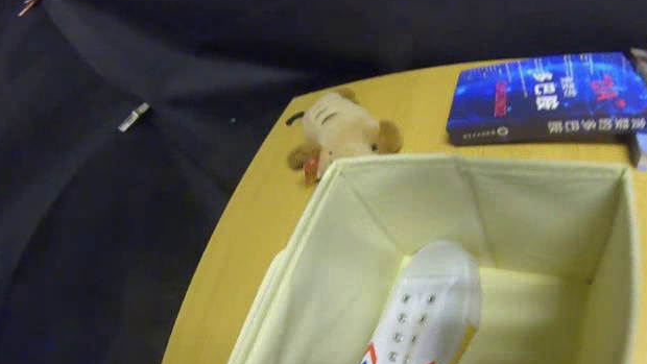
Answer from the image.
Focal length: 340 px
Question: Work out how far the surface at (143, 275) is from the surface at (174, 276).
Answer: 10 cm.

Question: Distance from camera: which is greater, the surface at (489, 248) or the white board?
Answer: I can't see the white board here.

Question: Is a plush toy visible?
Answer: Yes.

